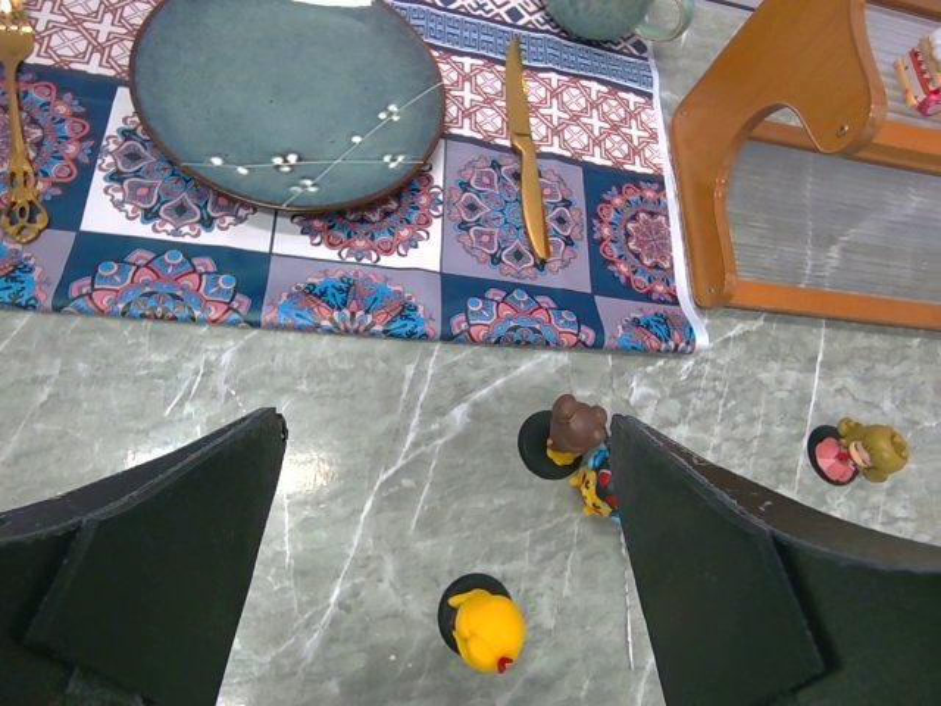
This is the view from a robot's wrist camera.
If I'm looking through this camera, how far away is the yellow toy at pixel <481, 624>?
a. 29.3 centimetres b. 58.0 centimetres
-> a.
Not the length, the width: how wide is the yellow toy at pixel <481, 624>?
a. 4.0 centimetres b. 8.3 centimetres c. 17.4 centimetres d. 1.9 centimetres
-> a.
